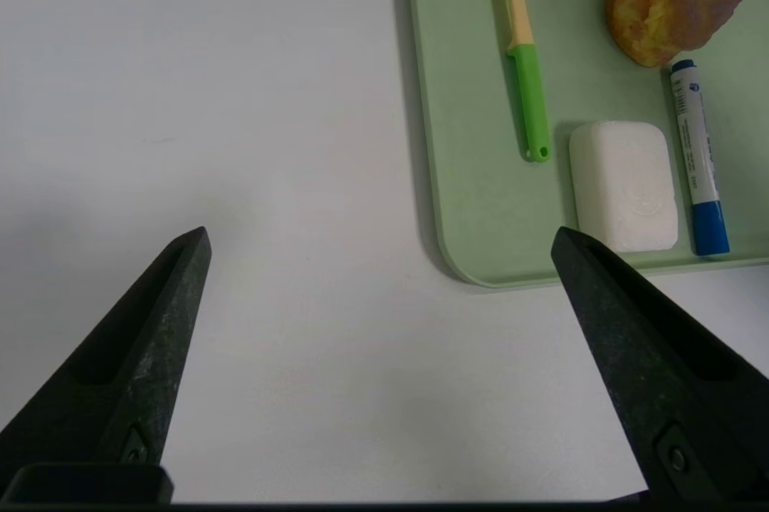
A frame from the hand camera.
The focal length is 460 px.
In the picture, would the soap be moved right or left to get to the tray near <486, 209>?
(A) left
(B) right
(A)

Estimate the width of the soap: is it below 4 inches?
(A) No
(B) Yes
(B)

